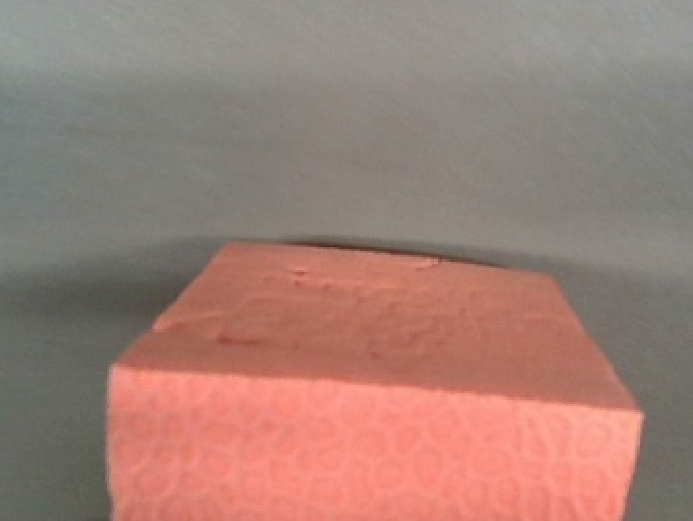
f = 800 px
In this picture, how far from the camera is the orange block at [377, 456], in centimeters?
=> Around 9.5 centimeters
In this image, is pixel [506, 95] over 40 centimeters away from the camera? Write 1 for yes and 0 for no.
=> 0
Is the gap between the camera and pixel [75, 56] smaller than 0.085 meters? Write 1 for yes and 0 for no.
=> 0
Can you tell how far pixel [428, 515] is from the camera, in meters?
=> Around 0.097 meters
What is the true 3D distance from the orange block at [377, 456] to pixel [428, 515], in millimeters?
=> Around 10 millimeters
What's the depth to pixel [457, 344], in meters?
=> Around 0.112 meters
